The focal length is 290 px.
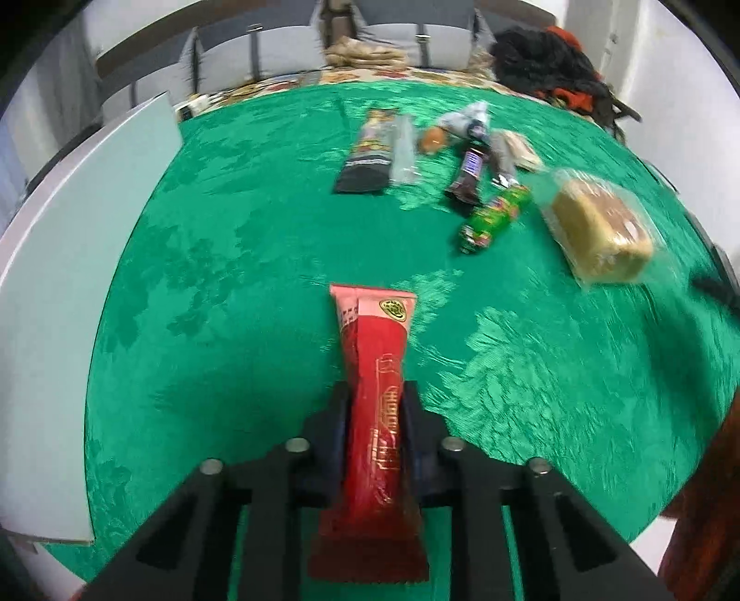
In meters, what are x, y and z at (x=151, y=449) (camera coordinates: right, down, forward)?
(-0.119, 0.071, 0.106)

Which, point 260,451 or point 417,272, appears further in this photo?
point 417,272

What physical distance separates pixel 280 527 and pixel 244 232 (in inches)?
7.50

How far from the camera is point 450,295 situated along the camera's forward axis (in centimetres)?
15.9

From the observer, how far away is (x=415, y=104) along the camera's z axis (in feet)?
1.122

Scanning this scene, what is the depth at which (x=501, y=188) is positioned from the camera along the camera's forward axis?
0.216m

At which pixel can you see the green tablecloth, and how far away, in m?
(222, 278), 0.164 m

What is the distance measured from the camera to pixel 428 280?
0.164 meters

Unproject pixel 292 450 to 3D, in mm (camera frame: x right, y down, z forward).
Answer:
(-23, 39, 74)

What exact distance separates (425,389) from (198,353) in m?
0.123

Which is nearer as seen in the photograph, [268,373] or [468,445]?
[468,445]

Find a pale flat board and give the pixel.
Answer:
[70,301]

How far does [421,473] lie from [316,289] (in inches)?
4.57

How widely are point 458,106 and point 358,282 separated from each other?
402mm

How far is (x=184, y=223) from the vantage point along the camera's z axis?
0.196 m

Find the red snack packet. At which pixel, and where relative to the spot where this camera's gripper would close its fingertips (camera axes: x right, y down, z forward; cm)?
(375, 402), offset (0.1, -0.4, -3.0)

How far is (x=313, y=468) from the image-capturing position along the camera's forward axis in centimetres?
7.3

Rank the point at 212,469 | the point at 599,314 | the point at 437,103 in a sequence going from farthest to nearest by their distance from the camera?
the point at 437,103 > the point at 599,314 > the point at 212,469

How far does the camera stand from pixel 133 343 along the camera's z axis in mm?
137

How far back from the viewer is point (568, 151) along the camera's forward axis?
0.987ft
